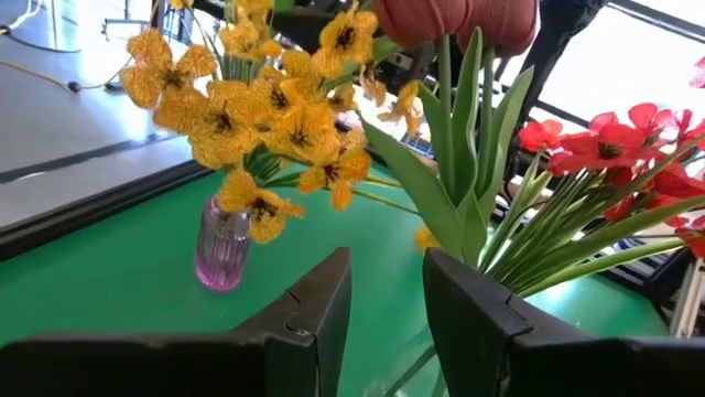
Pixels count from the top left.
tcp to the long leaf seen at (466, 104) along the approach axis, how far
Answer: I'd say 7.3 cm.
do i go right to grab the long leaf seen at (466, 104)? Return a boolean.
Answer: true
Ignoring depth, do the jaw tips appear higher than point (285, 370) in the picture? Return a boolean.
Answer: True.
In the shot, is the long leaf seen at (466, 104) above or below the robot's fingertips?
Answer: In the shot, the long leaf seen at (466, 104) is above the robot's fingertips.
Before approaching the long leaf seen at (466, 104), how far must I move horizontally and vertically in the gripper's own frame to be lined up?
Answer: It's 4.0 cm to the right and 4.2 cm up.
